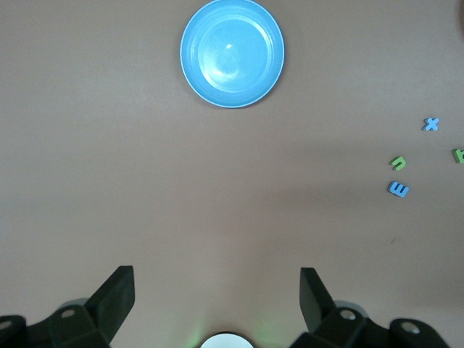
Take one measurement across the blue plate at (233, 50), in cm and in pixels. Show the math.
Actual size ≈ 19.7 cm
Edge pixels: (180, 54), (283, 54)
Size in the image = 283 − 180 = 103 px
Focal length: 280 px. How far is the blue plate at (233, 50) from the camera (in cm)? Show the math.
Distance from the camera = focal length × actual size ÷ size in the image = 280 × 19.7 ÷ 103 = 53.6 cm
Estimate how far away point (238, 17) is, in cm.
53.7
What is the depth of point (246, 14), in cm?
53.3
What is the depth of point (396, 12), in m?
0.532
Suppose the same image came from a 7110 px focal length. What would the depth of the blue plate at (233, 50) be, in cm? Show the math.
Distance from the camera = focal length × actual size ÷ size in the image = 7110 × 19.7 ÷ 103 = 1359.9 cm
